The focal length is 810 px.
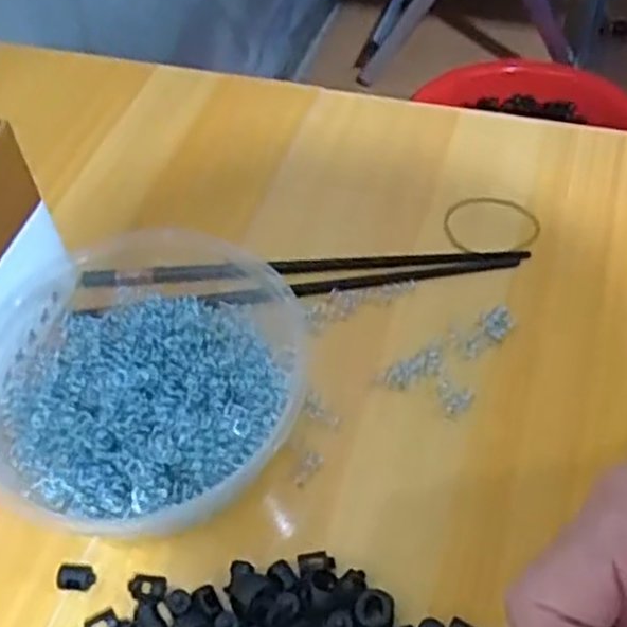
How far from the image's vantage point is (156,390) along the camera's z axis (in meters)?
0.36

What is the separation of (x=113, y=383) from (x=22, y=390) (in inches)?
1.63

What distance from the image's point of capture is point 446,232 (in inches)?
17.63

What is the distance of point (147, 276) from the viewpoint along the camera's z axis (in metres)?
0.43

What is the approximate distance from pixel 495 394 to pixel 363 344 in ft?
0.22

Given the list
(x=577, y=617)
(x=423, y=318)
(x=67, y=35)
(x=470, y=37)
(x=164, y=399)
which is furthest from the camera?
(x=470, y=37)

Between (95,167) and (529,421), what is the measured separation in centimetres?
31.4

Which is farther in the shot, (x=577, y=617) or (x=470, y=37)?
(x=470, y=37)

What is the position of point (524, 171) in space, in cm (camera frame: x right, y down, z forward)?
(12.3, -8.3, 47.0)

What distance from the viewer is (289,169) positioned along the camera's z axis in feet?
1.64

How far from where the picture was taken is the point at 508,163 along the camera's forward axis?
1.550 ft

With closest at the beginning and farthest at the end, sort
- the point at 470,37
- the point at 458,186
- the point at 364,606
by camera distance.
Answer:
the point at 364,606, the point at 458,186, the point at 470,37

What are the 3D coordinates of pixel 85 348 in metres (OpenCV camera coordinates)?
(-0.105, 0.016, 0.373)

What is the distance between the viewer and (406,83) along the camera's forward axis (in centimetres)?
153.8

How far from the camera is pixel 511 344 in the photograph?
397 millimetres

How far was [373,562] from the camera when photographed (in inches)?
13.14

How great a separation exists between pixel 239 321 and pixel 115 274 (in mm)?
91

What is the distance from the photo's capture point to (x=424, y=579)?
1.079ft

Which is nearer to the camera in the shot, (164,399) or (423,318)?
(164,399)

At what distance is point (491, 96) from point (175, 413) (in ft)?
3.27

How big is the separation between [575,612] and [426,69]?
1.41m

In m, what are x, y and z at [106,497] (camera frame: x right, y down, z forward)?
(-0.083, 0.073, 0.329)
